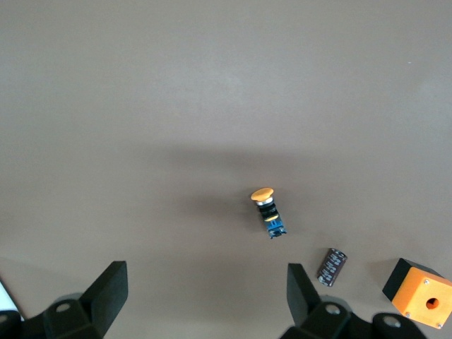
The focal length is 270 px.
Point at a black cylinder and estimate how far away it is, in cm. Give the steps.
Location: (331, 265)
Edge pixels: (322, 283), (339, 251)
Span in the image = √((339 - 322)² + (283 - 251)²) = 36 px
Actual span ≈ 6.5 cm
Depth = focal length × actual span / span in the image = 270 × 6.5 / 36 = 48.8 cm
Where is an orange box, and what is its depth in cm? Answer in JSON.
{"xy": [419, 301], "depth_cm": 44.2}
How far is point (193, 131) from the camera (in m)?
0.451
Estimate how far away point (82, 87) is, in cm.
43.9
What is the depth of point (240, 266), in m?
0.500
